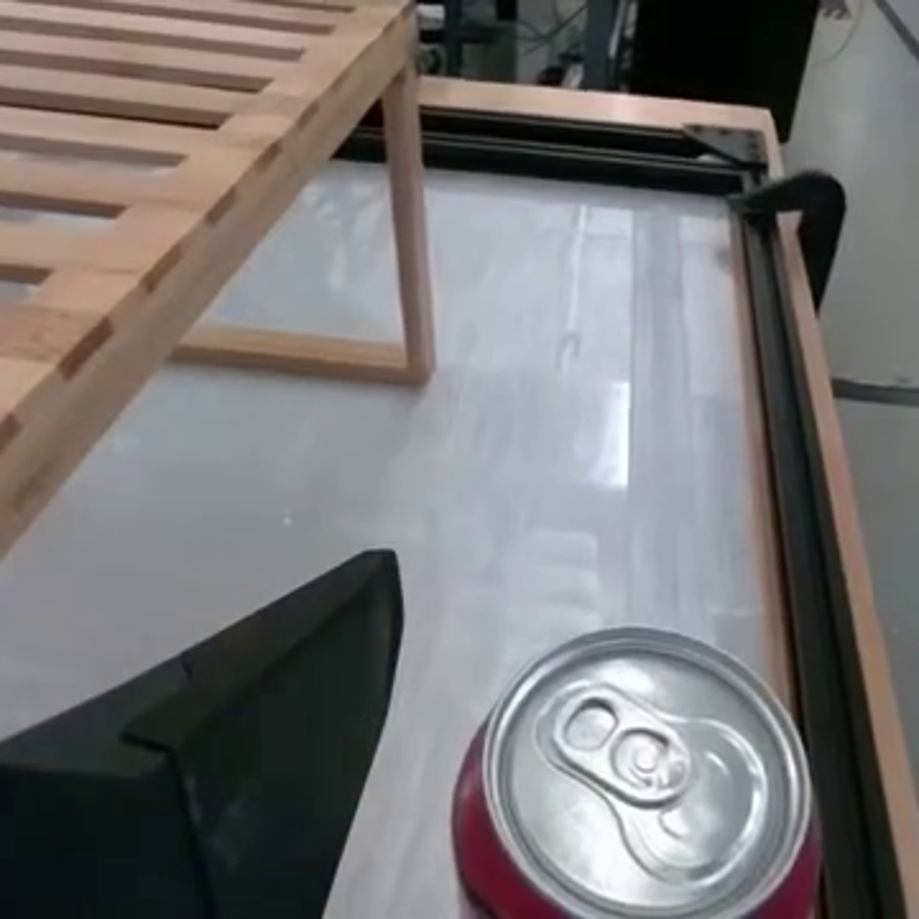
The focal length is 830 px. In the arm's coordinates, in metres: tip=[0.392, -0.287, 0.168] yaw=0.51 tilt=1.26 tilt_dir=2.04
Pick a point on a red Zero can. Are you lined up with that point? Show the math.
Red Zero can: pixel (634, 800)
Spot straight below the gripper: (613, 799)
Error right in the image ~ 0.003 m
Error up in the image ~ -0.001 m
Image right, in the arm's axes = (cos(yaw), sin(yaw)) = (cos(0.51), sin(0.51)) = (0.873, 0.488)
Image up, in the arm's axes = (-sin(yaw), cos(yaw)) = (-0.488, 0.873)
Move = error right * image right + error up * image up = 0.003 * (0.873, 0.488) + (-0.001) * (-0.488, 0.873) = (0.003, 0.001) m
Goal = tip + move = (0.392, -0.287) + (0.003, 0.001) = (0.395, -0.286) m
Distance to move = sqrt(0.003**2 + 0.001**2) = 0.003 m
Lined up (within 0.02 m)? 0.003 < 0.02, so yes
